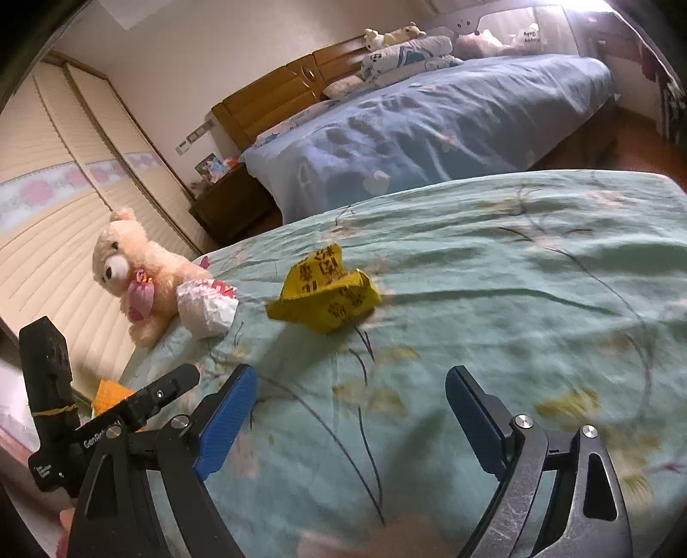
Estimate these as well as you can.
[request] does pixel (345, 143) sit further than 80 cm away from the lens
(yes/no)
[reply] no
[request] the depth at the teal bedspread seen at (515, 301)?
[reply] 12.9 cm
[request] What depth would a depth sensor at the camera report for pixel (325, 151)?
[reply] 37.8 cm
[request] Which is at a greater distance from the camera, pixel (445, 206) or pixel (473, 440)?
[reply] pixel (445, 206)
[request] i need the depth for pixel (557, 420)
[reply] 8.0 cm
[request] Between pixel (137, 213) and pixel (247, 228), how much farther out is the latter?
[reply] 90.1 cm
[request] Between pixel (557, 420) and the teal bedspread seen at (515, 301), how far is it?
[reply] 7.2 cm
